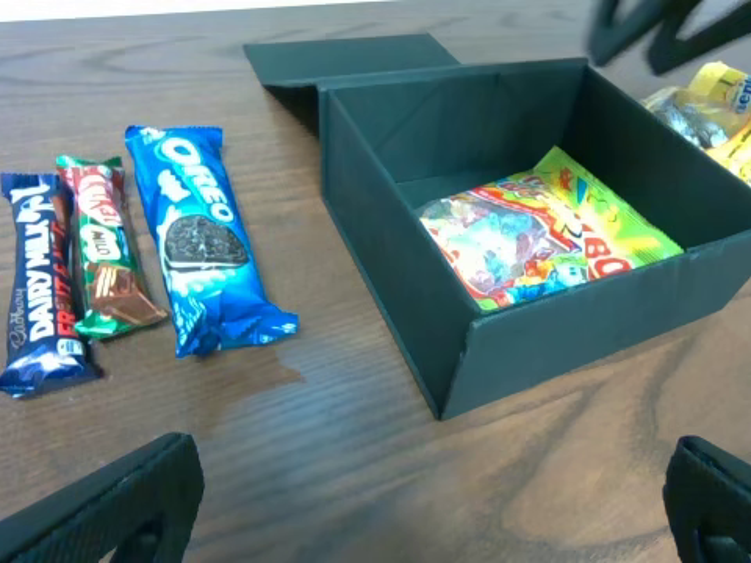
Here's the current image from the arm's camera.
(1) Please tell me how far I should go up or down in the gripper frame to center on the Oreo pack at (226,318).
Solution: down by 46 mm
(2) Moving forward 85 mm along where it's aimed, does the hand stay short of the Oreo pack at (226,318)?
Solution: yes
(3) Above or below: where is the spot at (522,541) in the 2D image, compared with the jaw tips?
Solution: below
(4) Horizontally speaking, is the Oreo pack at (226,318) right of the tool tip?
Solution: no
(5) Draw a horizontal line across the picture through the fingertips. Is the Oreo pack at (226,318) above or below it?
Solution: above
